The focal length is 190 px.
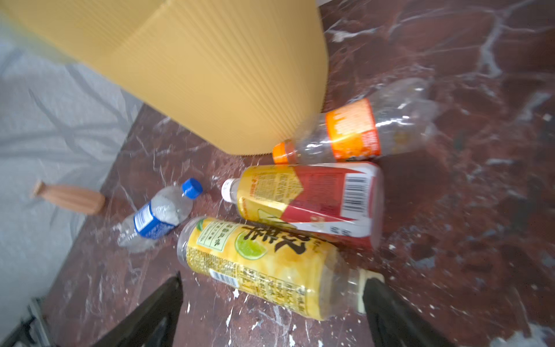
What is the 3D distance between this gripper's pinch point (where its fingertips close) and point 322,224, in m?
0.080

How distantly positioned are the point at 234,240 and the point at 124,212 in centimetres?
40.6

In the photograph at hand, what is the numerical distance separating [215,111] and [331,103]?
16.2cm

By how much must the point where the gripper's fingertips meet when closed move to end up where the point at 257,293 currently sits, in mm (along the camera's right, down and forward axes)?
(-11, 52, 86)

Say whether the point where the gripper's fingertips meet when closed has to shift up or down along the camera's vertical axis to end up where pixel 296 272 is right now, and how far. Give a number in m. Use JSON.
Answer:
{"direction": "down", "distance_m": 0.024}

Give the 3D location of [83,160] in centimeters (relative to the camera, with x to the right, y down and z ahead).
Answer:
(-59.3, -4.4, 62.0)

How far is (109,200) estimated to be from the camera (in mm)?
528

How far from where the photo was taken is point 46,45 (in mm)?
173

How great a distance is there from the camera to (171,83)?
0.181m

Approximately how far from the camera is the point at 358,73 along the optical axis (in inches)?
10.73

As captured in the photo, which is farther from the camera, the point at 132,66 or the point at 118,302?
the point at 118,302

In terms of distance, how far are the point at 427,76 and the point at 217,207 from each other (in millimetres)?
319

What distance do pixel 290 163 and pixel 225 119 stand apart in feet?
0.293

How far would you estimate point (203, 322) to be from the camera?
25.0 centimetres

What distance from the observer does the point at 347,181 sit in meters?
0.157

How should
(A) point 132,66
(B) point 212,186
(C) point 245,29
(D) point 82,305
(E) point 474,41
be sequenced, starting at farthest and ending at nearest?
(D) point 82,305 > (B) point 212,186 > (E) point 474,41 > (A) point 132,66 > (C) point 245,29

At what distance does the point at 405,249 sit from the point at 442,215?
4.2 centimetres

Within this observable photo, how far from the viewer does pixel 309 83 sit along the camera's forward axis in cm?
23.4

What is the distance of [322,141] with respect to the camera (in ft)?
0.650

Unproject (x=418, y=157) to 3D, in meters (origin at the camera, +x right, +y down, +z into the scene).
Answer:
(0.150, -0.017, 0.198)

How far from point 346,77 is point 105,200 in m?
0.651

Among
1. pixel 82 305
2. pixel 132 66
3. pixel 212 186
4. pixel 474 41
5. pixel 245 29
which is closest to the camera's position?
pixel 245 29

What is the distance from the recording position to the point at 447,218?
0.169 metres

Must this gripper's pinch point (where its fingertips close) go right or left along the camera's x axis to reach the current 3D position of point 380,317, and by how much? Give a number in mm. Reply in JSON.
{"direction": "right", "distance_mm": 46}

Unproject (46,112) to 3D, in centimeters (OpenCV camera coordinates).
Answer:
(-63.4, -16.7, 55.1)

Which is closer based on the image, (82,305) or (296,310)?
(296,310)

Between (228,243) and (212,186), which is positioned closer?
(228,243)
